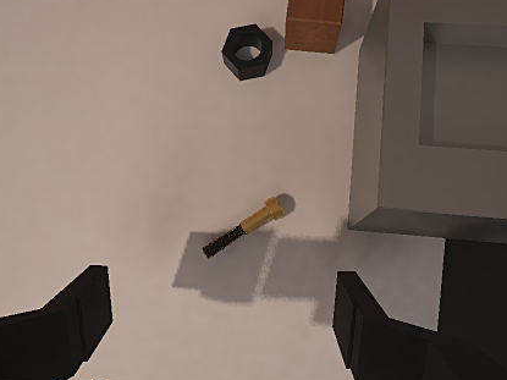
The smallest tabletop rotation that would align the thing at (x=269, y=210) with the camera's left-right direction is 33 deg.
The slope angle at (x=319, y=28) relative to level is 89 deg.
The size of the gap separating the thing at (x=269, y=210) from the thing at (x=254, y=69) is 5.5 cm.
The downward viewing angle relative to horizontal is 77 deg.
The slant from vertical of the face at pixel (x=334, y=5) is 90 deg.
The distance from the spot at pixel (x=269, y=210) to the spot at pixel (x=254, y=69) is 6.2 cm.
